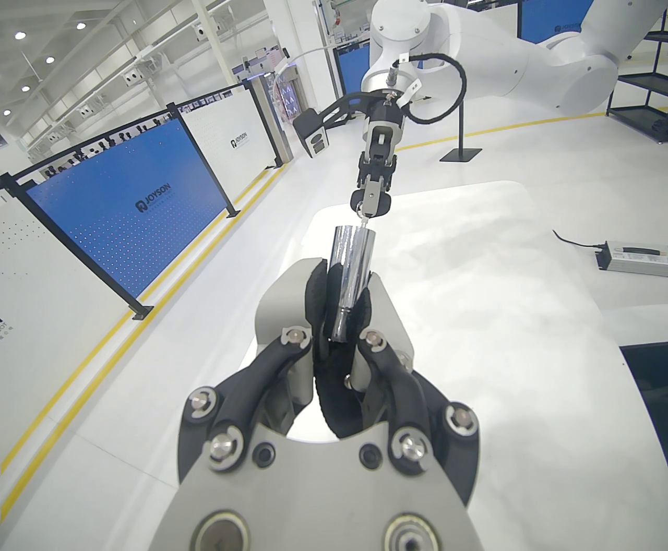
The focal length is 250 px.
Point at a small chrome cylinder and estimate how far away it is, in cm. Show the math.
Position in the image: (348, 274)
Edges: (339, 342), (356, 226)
Apparent size = sqrt((356 - 339)^2 + (342 - 226)^2) = 117 px
Physical size ≈ 5.2 cm
Distance = focal length * physical size / apparent size = 250 * 5.2 / 117 = 11.1 cm
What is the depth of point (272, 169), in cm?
392.4
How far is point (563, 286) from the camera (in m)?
0.395
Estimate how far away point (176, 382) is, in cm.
132.6
